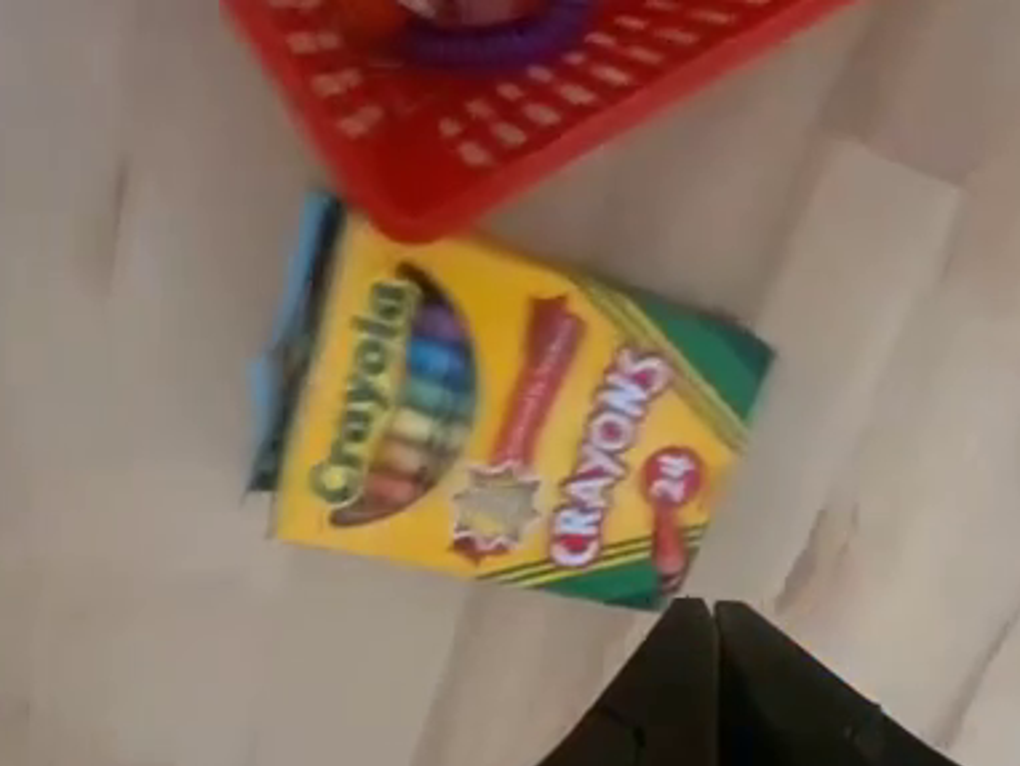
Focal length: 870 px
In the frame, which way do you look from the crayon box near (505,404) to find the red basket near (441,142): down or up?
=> up
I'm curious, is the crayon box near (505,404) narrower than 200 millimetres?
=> Yes.
